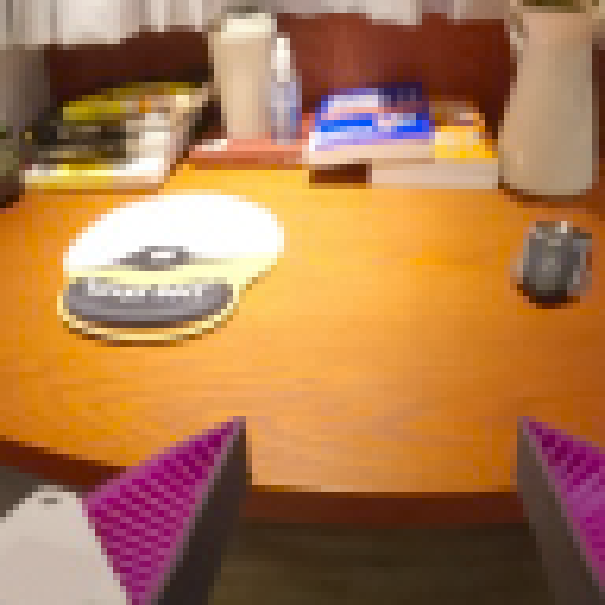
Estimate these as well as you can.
Quick check: how far is point 362,318 from the wooden table at 362,393, in centimetres?
8.4
Determine whether the wooden table at 362,393 is positioned at a distance of less than 90 cm from the camera.
yes
Could you estimate how much farther point 349,85 is from the camera than point 557,3, in centimetres?
30.4
What's the additional depth of point 412,185 compared with point 362,318, in centimetres?
16.9
